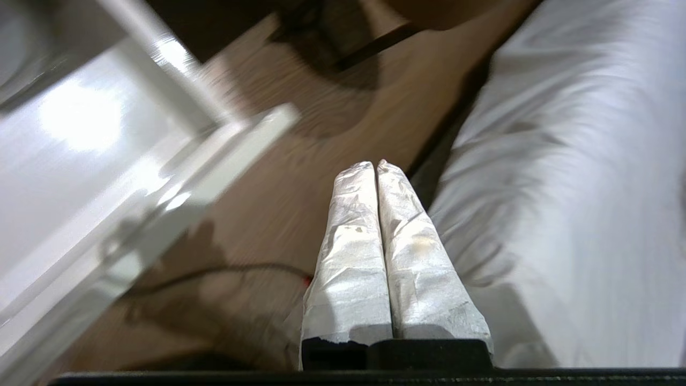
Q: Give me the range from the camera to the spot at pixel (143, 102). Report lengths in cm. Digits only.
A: 43
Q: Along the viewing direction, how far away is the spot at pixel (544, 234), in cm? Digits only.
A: 64
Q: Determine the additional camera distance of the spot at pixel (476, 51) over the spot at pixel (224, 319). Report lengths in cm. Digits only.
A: 49
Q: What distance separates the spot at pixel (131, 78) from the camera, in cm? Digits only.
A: 42
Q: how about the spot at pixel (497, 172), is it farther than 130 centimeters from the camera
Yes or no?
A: no
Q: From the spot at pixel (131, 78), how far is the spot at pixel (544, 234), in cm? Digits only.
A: 71
